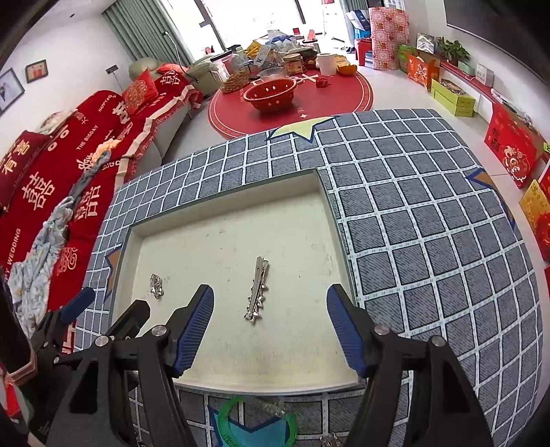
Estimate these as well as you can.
What's farther from the viewpoint: the point at column 331, row 332 or the point at column 267, row 280?
point at column 267, row 280
Quick sanity check: the point at column 156, row 233 more than 20 inches out from the camera?
No.
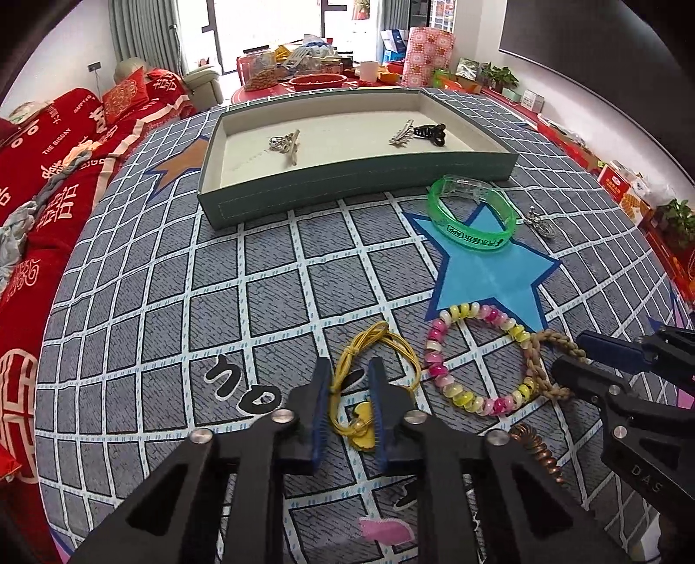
What's farther from the viewpoint: the point at column 537, row 188 or the point at column 124, row 327?
point at column 537, row 188
Quick sanity check: the point at column 173, row 183 more than 4 inches out from the camera?
Yes.
